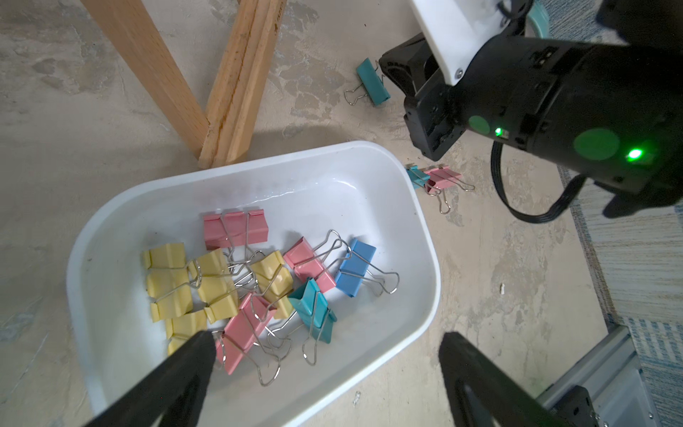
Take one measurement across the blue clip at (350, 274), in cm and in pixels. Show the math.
Physical size ≈ 5.0 cm
Opposite edges: (343, 292), (364, 243)
Size in the image = √((364 − 343)² + (292 − 243)²) = 53 px
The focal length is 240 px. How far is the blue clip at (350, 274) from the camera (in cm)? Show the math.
Depth = focal length × physical size ÷ size in the image = 240 × 5.0 ÷ 53 = 22.6 cm
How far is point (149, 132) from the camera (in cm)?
20.2
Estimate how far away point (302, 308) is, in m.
0.203
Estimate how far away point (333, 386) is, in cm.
16.8
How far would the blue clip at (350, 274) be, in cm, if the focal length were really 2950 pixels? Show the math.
Depth = focal length × physical size ÷ size in the image = 2950 × 5.0 ÷ 53 = 278.3 cm
